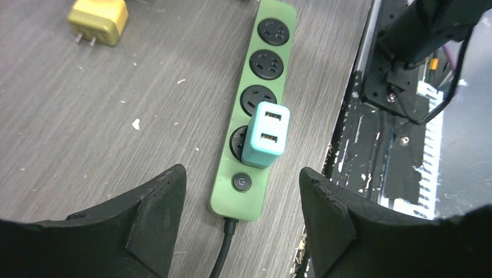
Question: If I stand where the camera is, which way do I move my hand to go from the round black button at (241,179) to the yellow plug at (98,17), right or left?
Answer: Left.

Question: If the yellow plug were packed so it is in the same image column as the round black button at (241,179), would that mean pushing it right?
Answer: Yes.

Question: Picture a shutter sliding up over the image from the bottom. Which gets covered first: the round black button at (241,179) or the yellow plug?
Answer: The round black button.

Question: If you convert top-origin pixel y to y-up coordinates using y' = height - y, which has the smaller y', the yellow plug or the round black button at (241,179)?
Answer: The round black button.

